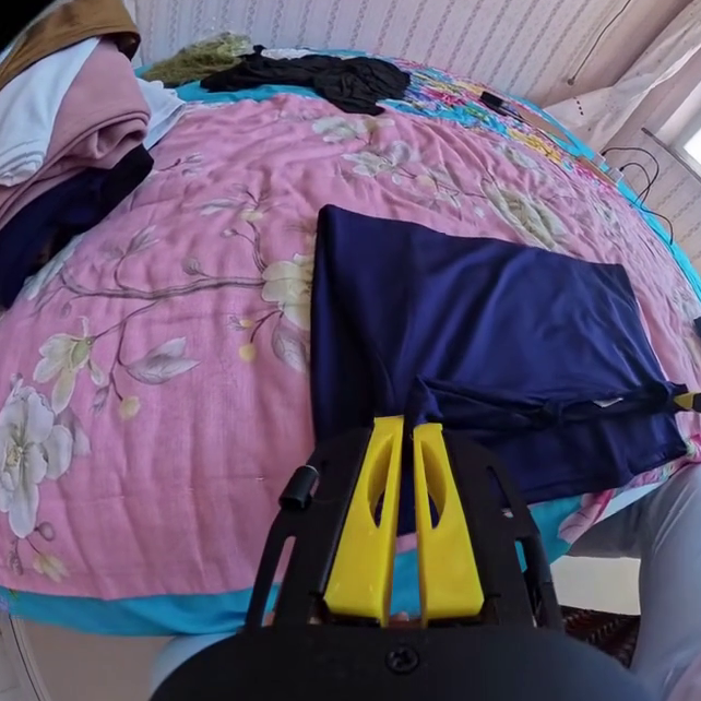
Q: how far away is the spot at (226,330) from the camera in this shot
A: The z-distance from the camera to the spot at (226,330) is 10.0 inches.
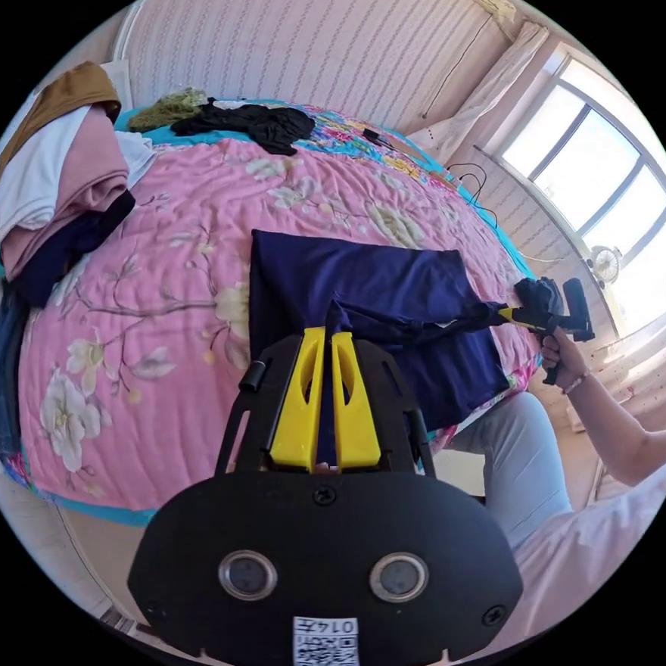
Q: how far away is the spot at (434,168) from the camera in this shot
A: The z-distance from the camera to the spot at (434,168) is 41.6 inches.
